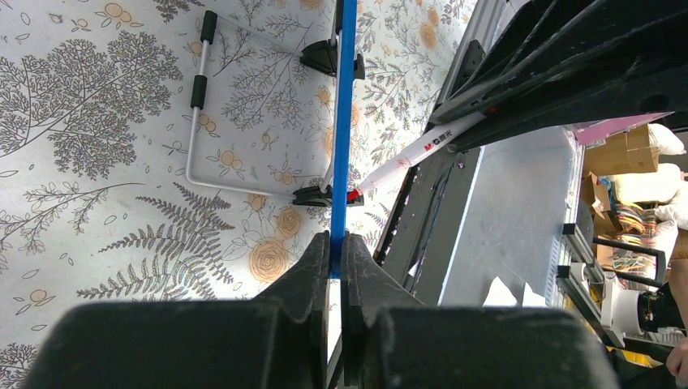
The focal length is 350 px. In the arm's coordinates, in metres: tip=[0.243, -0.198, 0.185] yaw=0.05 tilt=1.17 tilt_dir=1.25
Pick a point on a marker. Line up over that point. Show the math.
Marker: at (443, 134)
Where the gripper would land: (205, 247)
Gap right in the picture ≈ 0.044 m
Gap up in the picture ≈ 0.052 m
Picture right, in the arm's axes = (cos(yaw), sin(yaw)) = (cos(0.05), sin(0.05)) = (0.999, 0.050)
Picture up, in the arm's axes = (-sin(yaw), cos(yaw)) = (-0.050, 0.999)
Move = gap right × picture right + gap up × picture up = 0.044 × (0.999, 0.050) + 0.052 × (-0.050, 0.999) = (0.041, 0.054) m
Target = tip + move = (0.243, -0.198) + (0.041, 0.054) = (0.284, -0.144) m
Distance to move = √(0.041² + 0.054²) = 0.068 m
Already lined up (within 0.02 m)? 0.068 ≥ 0.02, so no
